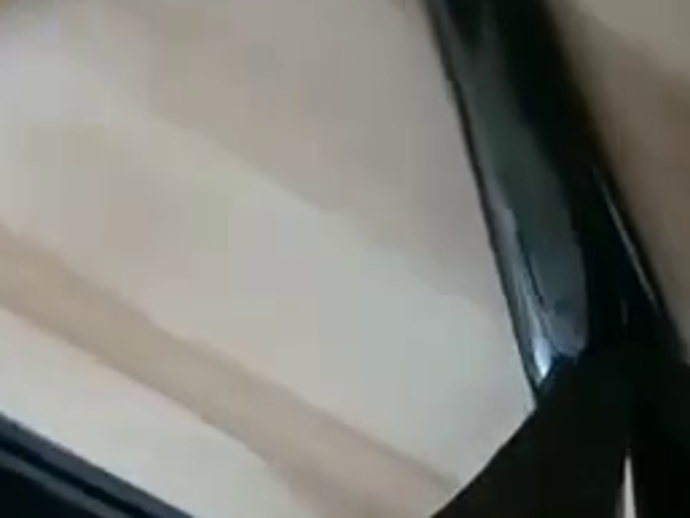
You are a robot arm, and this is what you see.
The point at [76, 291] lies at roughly 14.7 cm from the camera.
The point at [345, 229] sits 11.0 cm from the camera.
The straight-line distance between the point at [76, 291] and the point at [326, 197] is 5.6 cm.
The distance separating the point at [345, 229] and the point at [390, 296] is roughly 1.1 cm.
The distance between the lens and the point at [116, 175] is 12.3 cm.
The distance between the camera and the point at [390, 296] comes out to 11.4 cm.
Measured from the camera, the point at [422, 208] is 10.3 cm away.
